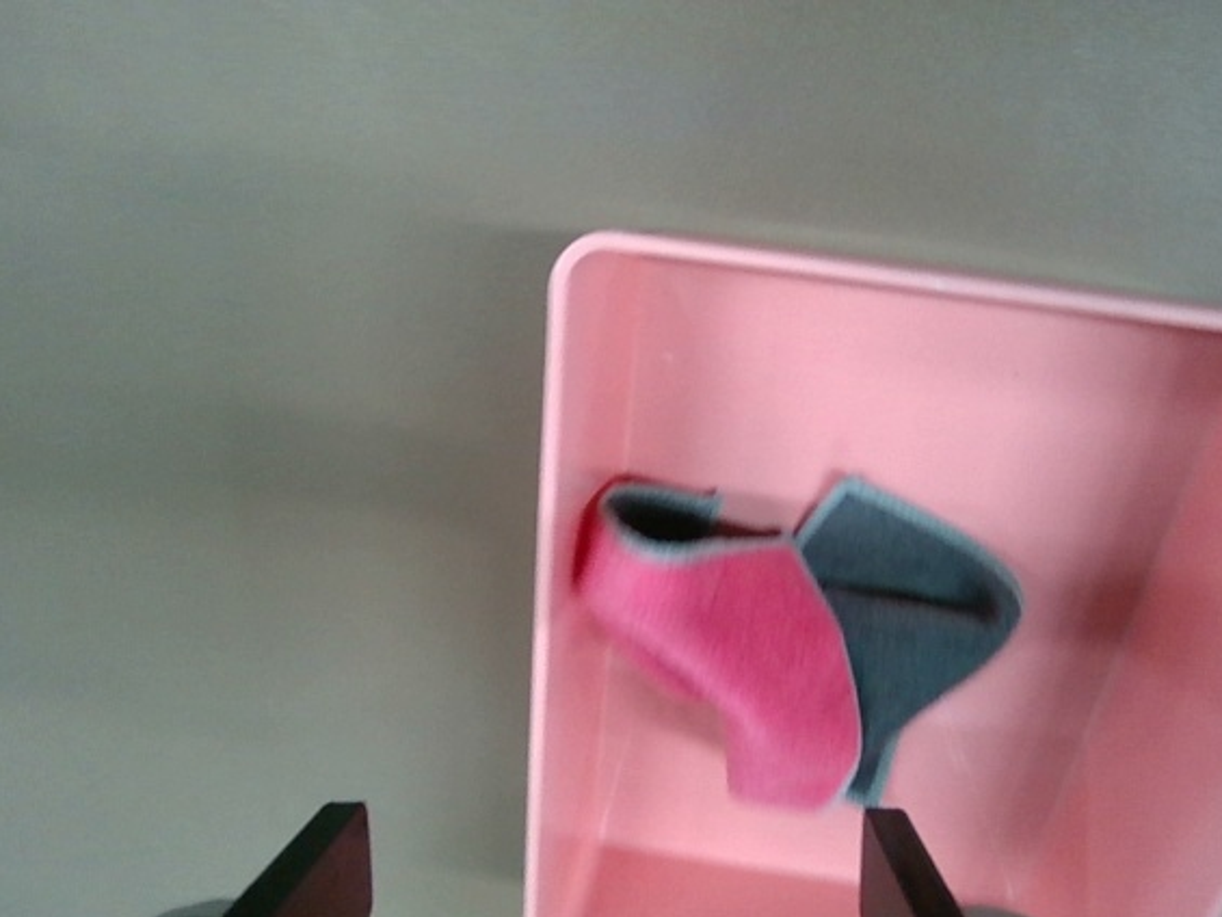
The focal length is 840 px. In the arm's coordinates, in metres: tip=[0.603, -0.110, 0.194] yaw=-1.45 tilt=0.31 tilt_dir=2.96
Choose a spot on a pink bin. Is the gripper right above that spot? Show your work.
Pink bin: at (1158, 459)
Spot straight below the gripper: (669, 595)
Offset right in the image ≈ 0.179 m
Offset up in the image ≈ 0.013 m
Image right, in the arm's axes = (cos(yaw), sin(yaw)) = (cos(-1.45), sin(-1.45)) = (0.121, -0.993)
Image up, in the arm's axes = (-sin(yaw), cos(yaw)) = (0.993, 0.121)
Move = offset right × image right + offset up × image up = 0.179 × (0.121, -0.993) + 0.013 × (0.993, 0.121) = (0.035, -0.176) m
Goal = tip + move = (0.603, -0.110) + (0.035, -0.176) = (0.638, -0.286) m
Distance to move = √(0.035² + (-0.176)²) = 0.179 m
Lined up (within 0.02 m)? 0.179 ≥ 0.02, so no
